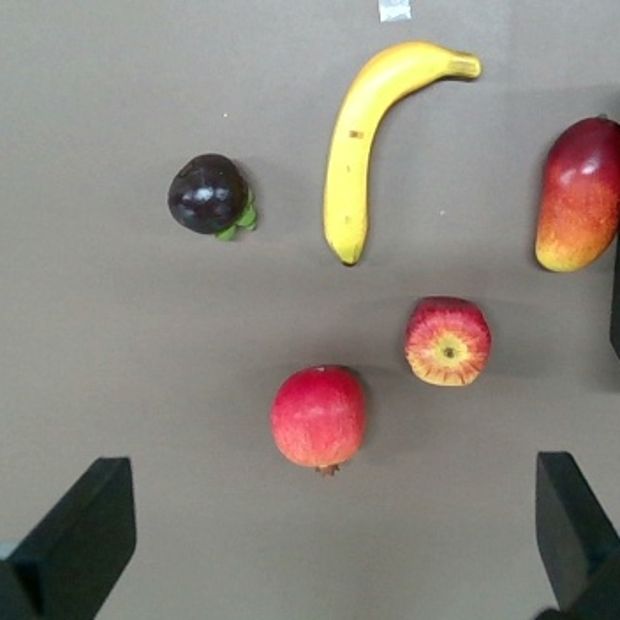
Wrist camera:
Edge to edge, how wide is the small red apple? Answer in a sentence.
Answer: The real-world width of the small red apple is close to 66 millimetres.
Depth to the small red apple, please. Answer in a sentence.
Answer: The small red apple lies at roughly 515 millimetres from the camera.
What's the minimum gripper opening that fits around the dark purple fruit at <208, 194>? Answer in a sentence.
Answer: The dark purple fruit at <208, 194> is roughly 59 millimetres across.
What is the direct line distance between the yellow banana at <361, 145> and the round red pomegranate-like fruit at <319, 416>? Answer in a sentence.
Answer: The straight-line distance between the yellow banana and the round red pomegranate-like fruit at <319, 416> is 209 millimetres.
Would you mind estimating how wide the round red pomegranate-like fruit at <319, 416> is? Answer in a sentence.
Answer: To grasp the round red pomegranate-like fruit at <319, 416>, the gripper must open about 75 millimetres.
